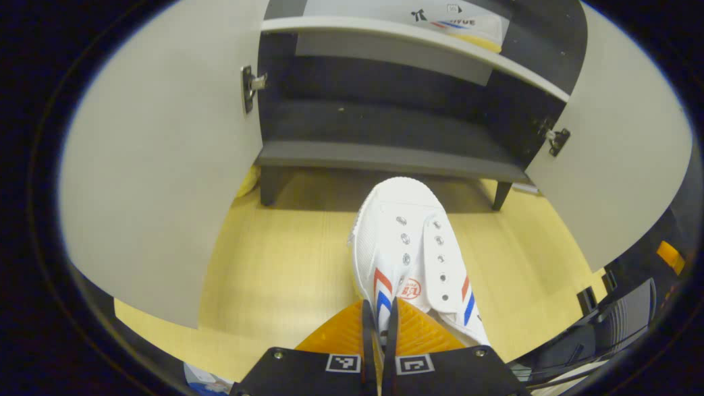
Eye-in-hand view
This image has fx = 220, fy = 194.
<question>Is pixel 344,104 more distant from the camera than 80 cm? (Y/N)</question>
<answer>N</answer>
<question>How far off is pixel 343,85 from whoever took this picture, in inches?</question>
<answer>16.6</answer>
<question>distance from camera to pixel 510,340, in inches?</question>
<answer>6.9</answer>
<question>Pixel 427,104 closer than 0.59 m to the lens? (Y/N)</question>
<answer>Y</answer>
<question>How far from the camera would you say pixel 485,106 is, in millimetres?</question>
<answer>443</answer>
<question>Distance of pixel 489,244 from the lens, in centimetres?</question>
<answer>31.0</answer>
